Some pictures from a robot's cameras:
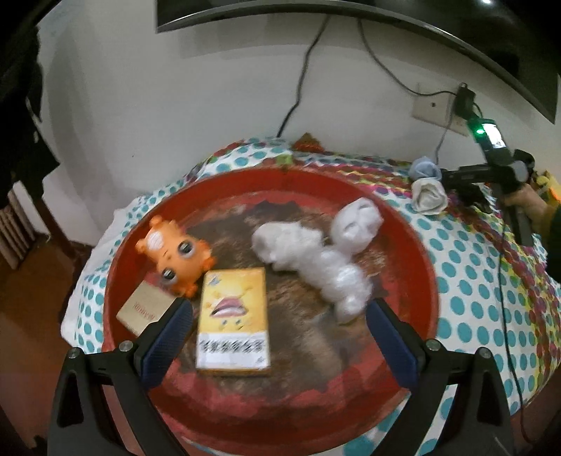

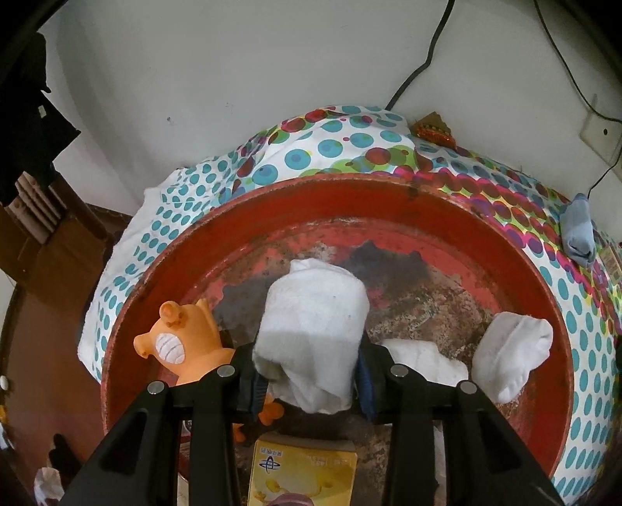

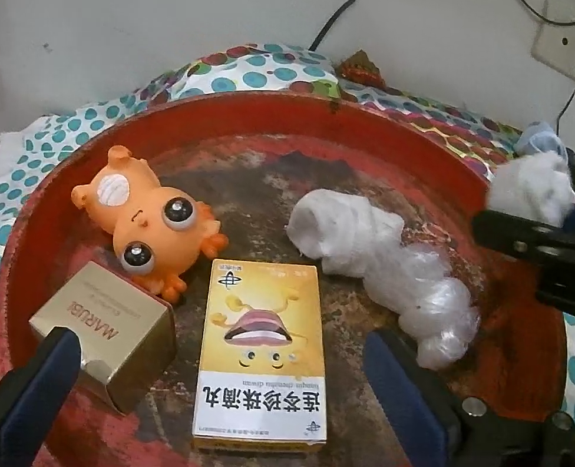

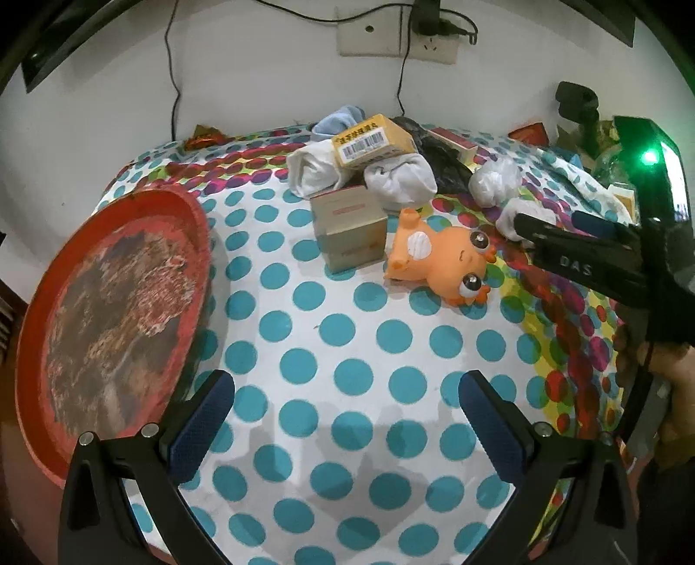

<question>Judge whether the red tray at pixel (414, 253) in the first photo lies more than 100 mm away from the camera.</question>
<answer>Yes</answer>
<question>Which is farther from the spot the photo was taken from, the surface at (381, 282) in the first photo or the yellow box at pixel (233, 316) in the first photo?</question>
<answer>The surface at (381, 282) in the first photo</answer>
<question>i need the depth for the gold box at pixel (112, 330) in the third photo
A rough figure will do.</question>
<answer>About 119 mm</answer>
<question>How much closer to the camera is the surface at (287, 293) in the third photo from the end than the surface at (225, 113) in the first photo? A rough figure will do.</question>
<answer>315 mm</answer>
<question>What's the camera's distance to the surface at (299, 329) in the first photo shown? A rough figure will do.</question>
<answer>About 171 mm</answer>
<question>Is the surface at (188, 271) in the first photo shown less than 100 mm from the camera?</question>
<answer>No</answer>
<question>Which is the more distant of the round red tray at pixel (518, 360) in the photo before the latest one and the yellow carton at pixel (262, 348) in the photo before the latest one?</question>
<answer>The round red tray</answer>
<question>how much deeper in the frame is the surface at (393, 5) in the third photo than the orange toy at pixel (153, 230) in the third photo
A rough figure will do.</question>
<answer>About 206 mm</answer>
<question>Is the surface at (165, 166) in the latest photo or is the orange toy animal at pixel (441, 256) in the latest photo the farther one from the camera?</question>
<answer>The surface at (165, 166) in the latest photo</answer>
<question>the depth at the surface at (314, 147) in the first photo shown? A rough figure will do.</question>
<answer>About 420 mm</answer>
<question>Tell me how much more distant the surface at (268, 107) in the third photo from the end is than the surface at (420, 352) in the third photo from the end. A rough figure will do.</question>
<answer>About 212 mm</answer>
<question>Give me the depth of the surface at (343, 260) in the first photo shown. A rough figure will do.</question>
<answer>About 174 mm</answer>
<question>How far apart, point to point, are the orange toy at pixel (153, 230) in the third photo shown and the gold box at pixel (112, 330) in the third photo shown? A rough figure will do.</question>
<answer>About 57 mm</answer>
